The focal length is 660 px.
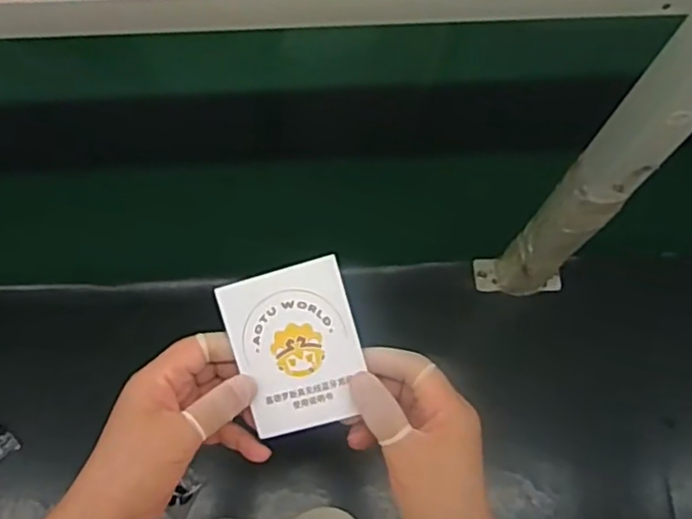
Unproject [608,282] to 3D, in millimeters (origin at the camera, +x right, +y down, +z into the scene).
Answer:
(312, 30, 812)

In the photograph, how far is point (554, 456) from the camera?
834 mm

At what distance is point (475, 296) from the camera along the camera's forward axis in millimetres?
942

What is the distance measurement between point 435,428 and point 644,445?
1.599ft

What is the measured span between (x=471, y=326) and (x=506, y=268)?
0.185 meters

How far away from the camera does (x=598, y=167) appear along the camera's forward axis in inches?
21.78

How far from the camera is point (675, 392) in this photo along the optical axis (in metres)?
0.743

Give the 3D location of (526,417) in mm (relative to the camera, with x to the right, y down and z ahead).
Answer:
(235, 211, 874)

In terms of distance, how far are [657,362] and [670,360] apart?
1.3cm

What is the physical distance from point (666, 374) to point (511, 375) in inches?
7.94

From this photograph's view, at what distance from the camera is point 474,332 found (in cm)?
94.2

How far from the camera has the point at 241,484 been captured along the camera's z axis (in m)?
0.929

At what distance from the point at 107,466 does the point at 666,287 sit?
0.649 metres

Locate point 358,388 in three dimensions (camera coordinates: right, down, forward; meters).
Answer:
(0.006, 0.075, 0.376)

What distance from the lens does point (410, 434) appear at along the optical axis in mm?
363

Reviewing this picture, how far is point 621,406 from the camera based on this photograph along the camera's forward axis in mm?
777

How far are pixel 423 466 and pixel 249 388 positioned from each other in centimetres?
10.7

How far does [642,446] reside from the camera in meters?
0.750
